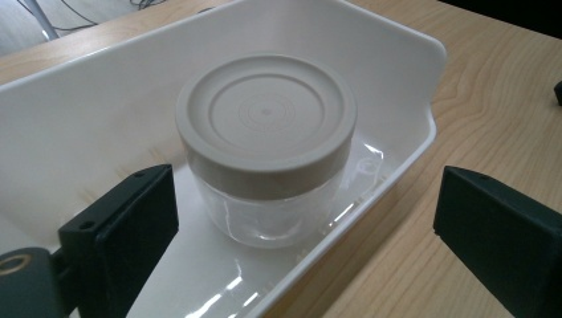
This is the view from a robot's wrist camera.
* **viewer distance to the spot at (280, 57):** 15 cm
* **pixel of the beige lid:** (265, 119)
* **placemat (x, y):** no placemat visible
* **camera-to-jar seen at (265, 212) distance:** 13 cm
